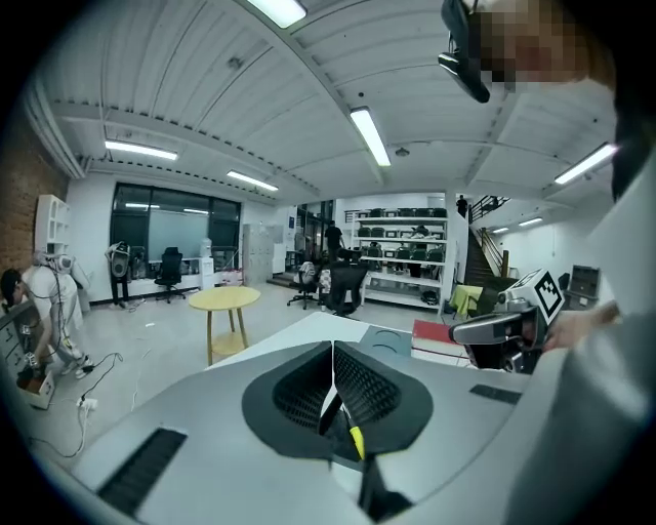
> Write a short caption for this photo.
Gripper's view of a busy robotics workspace
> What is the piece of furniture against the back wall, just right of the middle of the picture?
It is a white shelving unit with items on its shelves.
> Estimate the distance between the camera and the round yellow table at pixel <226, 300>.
approximately 1.05 metres
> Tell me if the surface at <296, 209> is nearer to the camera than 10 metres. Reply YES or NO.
YES
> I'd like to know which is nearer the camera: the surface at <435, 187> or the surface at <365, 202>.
the surface at <435, 187>
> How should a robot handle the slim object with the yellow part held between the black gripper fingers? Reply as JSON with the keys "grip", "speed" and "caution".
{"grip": "firm enough that it does not slip, without crushing it", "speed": "slow", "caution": "keep the ends clear of people and other objects"}
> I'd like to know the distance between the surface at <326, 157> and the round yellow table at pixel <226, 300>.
approximately 2.87 metres
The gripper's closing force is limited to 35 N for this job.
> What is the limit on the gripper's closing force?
The gripper's closing force is limited to 35 N.
